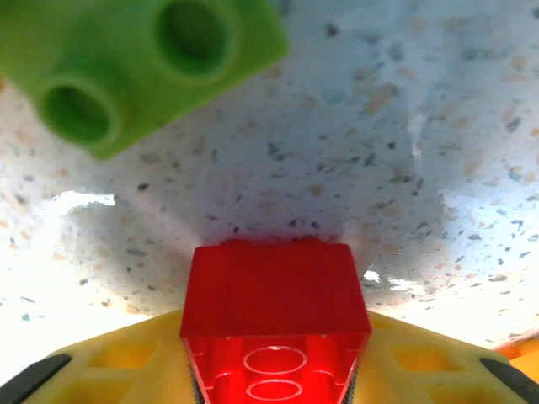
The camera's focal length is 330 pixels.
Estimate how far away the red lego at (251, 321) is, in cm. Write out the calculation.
Physical size ≈ 3.4 cm
Edges: (182, 321), (368, 321)
Apparent size = 368 − 182 = 186 px
Distance from the camera = focal length × physical size / apparent size = 330 × 3.4 / 186 = 6.0 cm
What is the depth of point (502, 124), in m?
0.055
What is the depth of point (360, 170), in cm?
6.0
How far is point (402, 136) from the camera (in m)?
0.056
